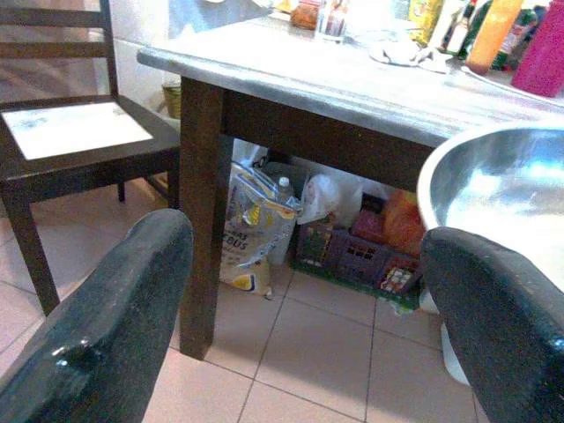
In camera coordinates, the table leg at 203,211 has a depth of 598 millimetres.
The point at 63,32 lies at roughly 975 millimetres from the camera.
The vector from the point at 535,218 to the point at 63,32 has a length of 1181 millimetres.
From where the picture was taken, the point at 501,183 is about 208 millimetres away.
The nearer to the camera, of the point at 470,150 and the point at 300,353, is the point at 470,150.
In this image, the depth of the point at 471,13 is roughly 817 millimetres.
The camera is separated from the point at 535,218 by 200 millimetres.
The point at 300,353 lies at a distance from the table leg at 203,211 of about 529 millimetres.
